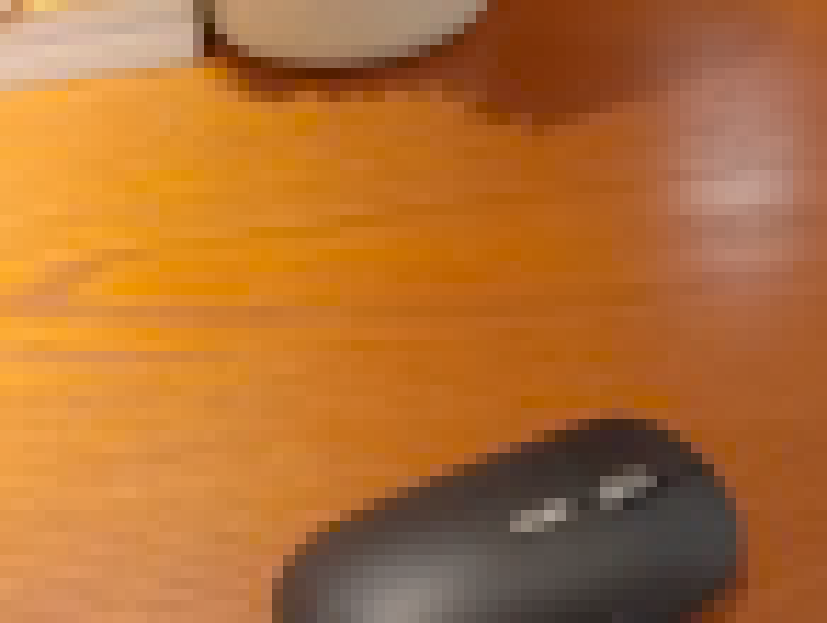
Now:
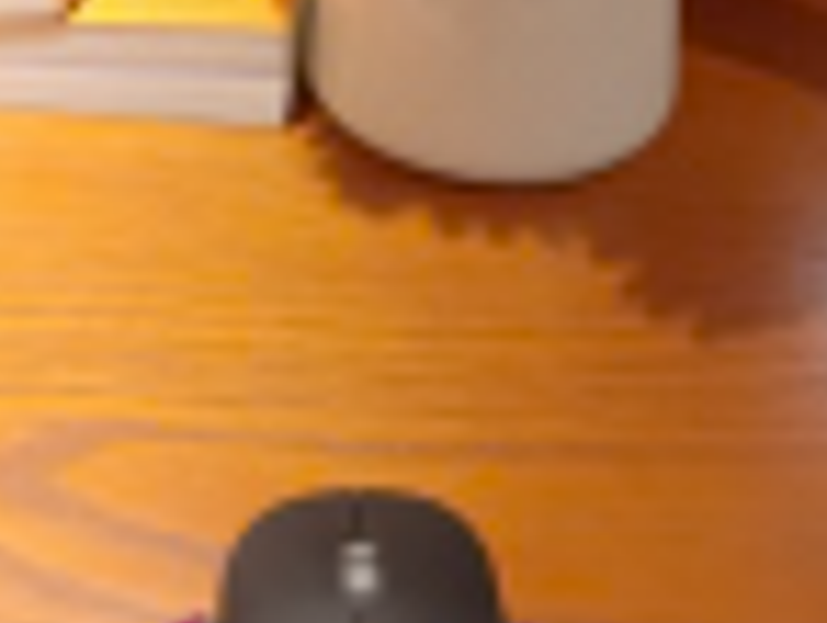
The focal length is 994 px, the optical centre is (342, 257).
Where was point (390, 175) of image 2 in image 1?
[285, 75]
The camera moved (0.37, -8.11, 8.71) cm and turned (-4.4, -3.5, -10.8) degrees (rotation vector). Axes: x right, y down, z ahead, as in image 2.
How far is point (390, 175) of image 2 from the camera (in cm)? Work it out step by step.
Same point in image 1: (285, 75)
Lens distortion: small
Corrected for the turn = (285, 75) rotated by (4.4, 3.5, 10.8) degrees = (388, -7)
Parallax in y = -7 − 175 = -182 px
Pixels from centre = -7 − 257 = -264 px
Depth = (focal length × move down − pixels from centre × move ahead) / parallax = (994 × (-8.11) − (-264) × 8.71) / (-182) = (-8061.34 − (-2299.44)) / (-182) = -5761.9 / (-182) = 31.7 cm
